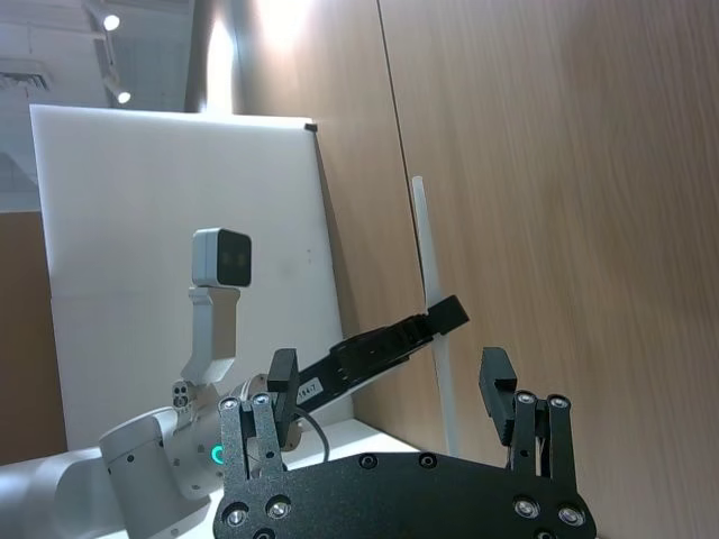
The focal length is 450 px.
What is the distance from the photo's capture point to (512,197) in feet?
1.422

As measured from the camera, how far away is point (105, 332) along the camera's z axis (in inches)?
29.50

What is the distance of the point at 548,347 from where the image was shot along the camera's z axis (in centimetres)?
42.4

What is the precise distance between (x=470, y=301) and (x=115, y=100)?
3.608m

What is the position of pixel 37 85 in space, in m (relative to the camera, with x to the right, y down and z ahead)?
(-2.298, -1.305, 3.129)

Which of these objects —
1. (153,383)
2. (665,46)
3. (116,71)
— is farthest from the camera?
(116,71)

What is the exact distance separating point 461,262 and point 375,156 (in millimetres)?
251

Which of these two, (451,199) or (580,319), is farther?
(451,199)

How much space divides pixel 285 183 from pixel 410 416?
510mm

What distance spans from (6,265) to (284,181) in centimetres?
50.9

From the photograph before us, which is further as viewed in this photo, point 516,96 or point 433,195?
point 433,195

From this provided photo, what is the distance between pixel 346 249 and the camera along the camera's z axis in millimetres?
842

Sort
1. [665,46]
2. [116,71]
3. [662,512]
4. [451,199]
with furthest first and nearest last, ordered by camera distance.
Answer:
1. [116,71]
2. [451,199]
3. [662,512]
4. [665,46]

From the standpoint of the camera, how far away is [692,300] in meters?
0.305

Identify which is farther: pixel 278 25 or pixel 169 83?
pixel 169 83

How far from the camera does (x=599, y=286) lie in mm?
366

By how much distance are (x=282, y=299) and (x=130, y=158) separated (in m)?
0.374

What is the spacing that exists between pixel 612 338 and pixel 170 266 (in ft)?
2.317

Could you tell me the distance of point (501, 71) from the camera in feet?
1.387

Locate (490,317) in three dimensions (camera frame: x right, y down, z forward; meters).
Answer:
(0.145, 0.054, 0.493)

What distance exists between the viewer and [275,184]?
89.3cm

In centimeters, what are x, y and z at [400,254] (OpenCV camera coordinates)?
(6.0, -2.1, 65.5)

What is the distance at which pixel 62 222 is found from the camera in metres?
0.737
